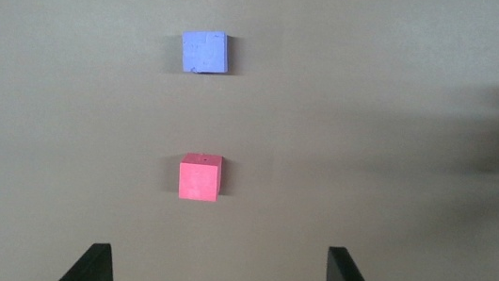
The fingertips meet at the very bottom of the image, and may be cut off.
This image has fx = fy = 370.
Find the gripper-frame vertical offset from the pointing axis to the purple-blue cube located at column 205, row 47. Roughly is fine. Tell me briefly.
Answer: Around 15 centimetres up, I think.
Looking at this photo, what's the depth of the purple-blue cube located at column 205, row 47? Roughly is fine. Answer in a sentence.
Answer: The depth is 54 centimetres.
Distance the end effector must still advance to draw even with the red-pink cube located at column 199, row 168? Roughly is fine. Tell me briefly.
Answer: Still 41 centimetres.
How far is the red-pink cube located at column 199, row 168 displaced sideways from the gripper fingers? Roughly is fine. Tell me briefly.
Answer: 6 centimetres to the left, more or less.
